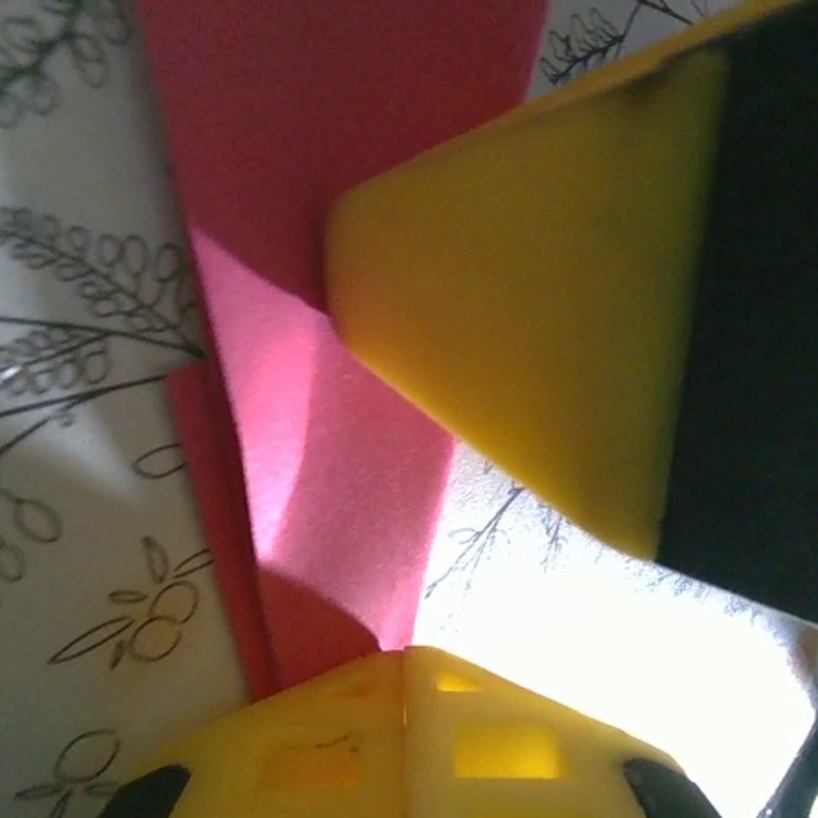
Question: The paper at pixel (22, 630): lateral and vertical shift needed to align the TCP (centimeters)? Number only. Positive means right and up.
Answer: (-3.5, 2.9)

